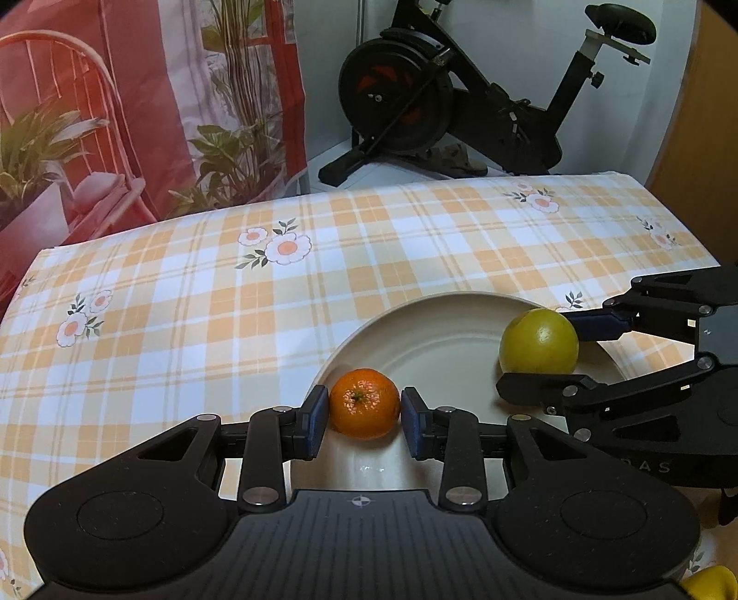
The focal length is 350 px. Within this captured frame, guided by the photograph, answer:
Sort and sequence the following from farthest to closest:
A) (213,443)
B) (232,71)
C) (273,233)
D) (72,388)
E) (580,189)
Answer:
(232,71) > (580,189) > (273,233) > (72,388) > (213,443)

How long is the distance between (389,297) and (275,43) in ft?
2.359

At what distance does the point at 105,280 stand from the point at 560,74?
1.386 meters

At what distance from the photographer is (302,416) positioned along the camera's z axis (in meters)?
0.112

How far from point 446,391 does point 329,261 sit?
136 mm

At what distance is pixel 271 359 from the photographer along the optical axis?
0.210 meters

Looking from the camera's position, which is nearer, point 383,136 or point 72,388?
point 72,388

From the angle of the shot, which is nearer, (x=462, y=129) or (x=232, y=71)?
(x=232, y=71)

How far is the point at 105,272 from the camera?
10.53 inches

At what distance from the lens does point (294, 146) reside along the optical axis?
0.834 metres

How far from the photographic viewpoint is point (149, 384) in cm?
19.7

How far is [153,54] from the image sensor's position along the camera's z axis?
35.9 cm

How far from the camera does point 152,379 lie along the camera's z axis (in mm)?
200

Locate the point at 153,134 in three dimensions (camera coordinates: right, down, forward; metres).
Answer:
(-0.351, -0.302, 0.448)

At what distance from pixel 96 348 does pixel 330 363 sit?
197 millimetres

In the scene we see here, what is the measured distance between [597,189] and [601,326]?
31.7 centimetres

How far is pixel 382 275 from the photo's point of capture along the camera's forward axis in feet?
0.837

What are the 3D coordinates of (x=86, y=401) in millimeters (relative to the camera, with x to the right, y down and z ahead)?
(-199, 64, 184)

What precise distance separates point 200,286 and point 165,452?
0.647 feet

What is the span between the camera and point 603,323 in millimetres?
156

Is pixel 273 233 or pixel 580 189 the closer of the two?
pixel 273 233

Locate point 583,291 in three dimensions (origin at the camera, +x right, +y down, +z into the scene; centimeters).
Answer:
(18.3, -1.7, 24.2)

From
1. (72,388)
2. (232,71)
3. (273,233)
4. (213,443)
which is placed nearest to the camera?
(213,443)
